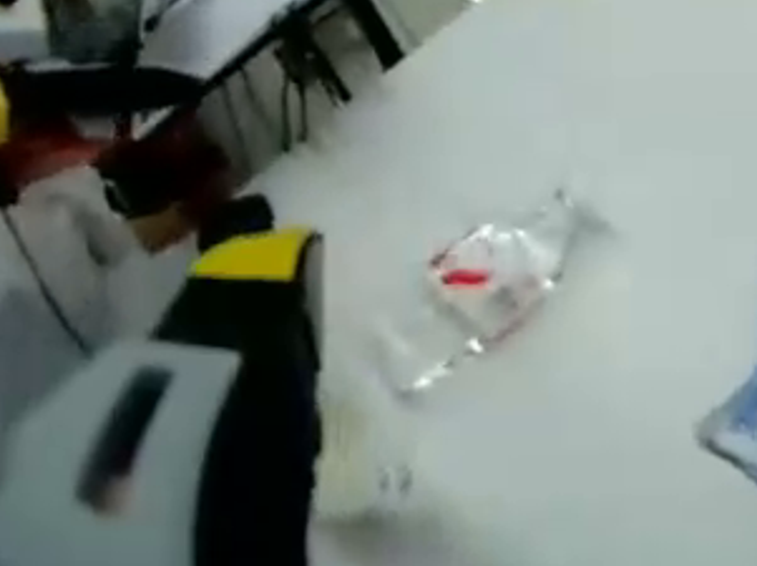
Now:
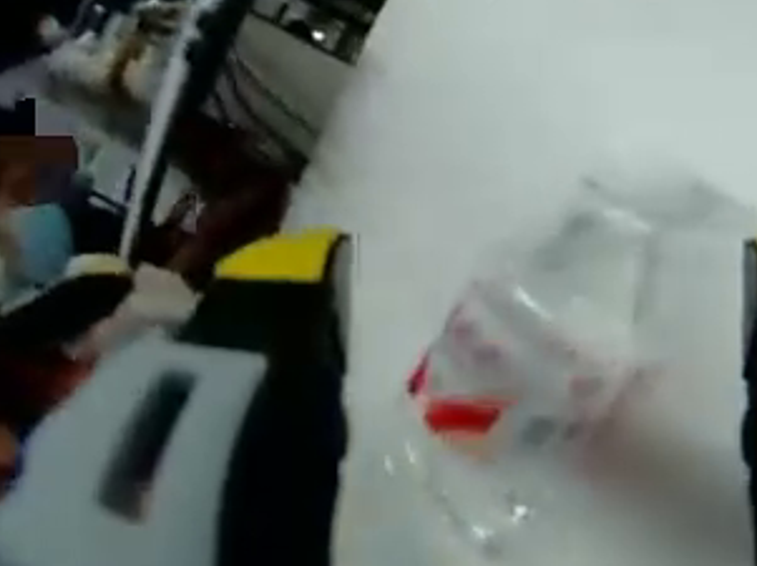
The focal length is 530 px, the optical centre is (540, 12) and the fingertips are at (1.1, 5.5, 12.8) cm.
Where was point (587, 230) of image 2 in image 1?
[542, 219]
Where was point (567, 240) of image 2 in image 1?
[532, 219]
